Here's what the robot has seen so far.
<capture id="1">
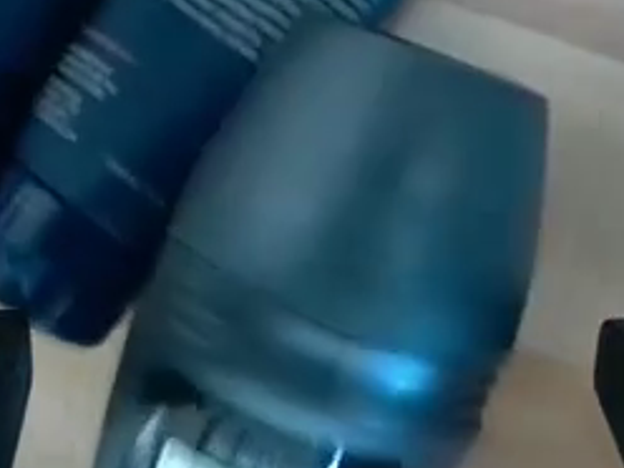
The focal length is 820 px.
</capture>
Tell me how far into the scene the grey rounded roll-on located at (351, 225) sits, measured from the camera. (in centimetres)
9.4cm, roughly.
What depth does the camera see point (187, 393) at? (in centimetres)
Estimated at 10.1cm.
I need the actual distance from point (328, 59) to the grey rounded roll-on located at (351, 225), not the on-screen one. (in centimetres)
Around 2.1cm, point to point.
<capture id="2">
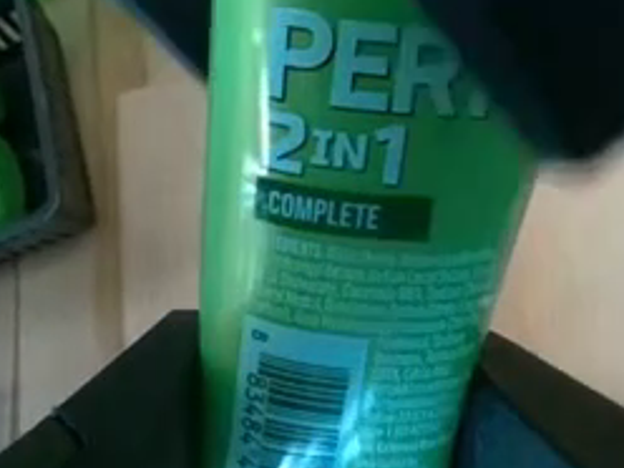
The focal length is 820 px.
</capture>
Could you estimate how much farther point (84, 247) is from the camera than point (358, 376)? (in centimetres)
That's about 21.4cm.
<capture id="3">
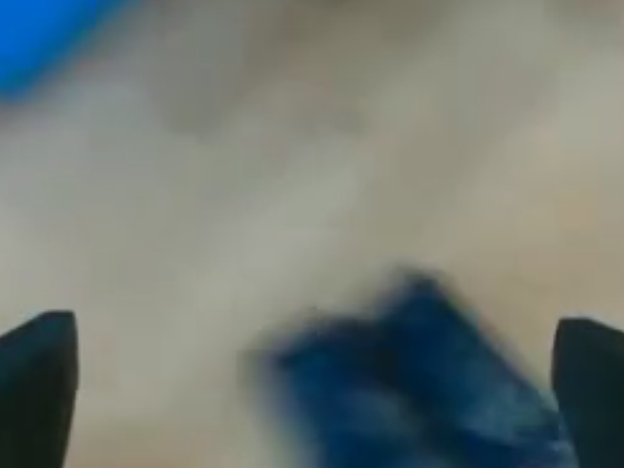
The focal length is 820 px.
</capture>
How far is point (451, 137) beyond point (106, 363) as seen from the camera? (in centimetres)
It's 4.1cm farther away.
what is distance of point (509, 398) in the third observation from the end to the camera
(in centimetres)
Roughly 13.9cm.
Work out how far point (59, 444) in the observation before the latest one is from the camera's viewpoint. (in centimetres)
Somewhere near 6.8cm.
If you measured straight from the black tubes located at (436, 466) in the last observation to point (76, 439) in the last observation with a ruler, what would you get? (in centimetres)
Around 11.1cm, point to point.
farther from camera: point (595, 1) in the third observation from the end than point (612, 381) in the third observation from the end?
yes
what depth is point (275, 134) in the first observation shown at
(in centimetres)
9.9cm, roughly.
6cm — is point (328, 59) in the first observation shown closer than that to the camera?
no
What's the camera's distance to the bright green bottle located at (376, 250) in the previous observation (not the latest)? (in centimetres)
The bright green bottle located at (376, 250) in the previous observation (not the latest) sits about 8.5cm away.
